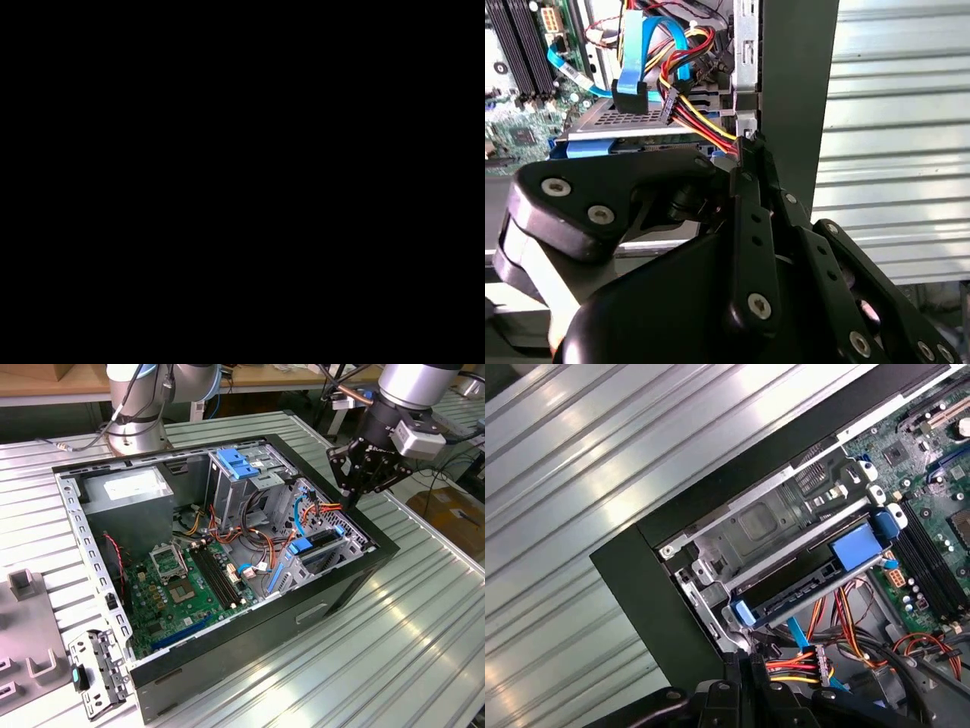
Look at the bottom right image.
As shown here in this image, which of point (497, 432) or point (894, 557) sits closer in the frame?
point (894, 557)

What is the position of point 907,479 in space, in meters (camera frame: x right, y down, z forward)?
(0.196, -0.077, 0.323)

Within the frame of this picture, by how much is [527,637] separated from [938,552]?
486 millimetres

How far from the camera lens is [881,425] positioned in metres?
0.323

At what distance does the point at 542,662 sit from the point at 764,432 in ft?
1.261

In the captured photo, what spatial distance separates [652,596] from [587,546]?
219 millimetres

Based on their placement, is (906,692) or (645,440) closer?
(906,692)

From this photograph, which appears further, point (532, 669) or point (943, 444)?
point (532, 669)

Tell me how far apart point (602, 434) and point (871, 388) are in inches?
11.76

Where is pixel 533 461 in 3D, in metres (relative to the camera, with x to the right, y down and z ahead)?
(-0.234, -0.106, 0.357)

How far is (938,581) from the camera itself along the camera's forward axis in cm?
32.2

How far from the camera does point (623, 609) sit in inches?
7.19

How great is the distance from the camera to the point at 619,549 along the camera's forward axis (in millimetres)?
181

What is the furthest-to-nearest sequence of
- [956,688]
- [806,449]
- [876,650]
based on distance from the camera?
[876,650]
[956,688]
[806,449]

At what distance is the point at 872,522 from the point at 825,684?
0.103m

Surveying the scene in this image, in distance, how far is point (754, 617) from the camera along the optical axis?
7.94 inches

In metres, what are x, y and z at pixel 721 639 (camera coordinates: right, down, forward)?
(-0.004, 0.055, 0.185)

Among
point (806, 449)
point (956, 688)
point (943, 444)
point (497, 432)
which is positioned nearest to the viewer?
point (806, 449)

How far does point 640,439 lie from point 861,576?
0.300 metres

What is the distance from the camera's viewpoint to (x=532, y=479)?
0.358 m

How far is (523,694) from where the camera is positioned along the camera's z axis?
1.197 feet

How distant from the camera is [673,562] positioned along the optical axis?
18.4 cm

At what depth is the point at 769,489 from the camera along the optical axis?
0.597ft
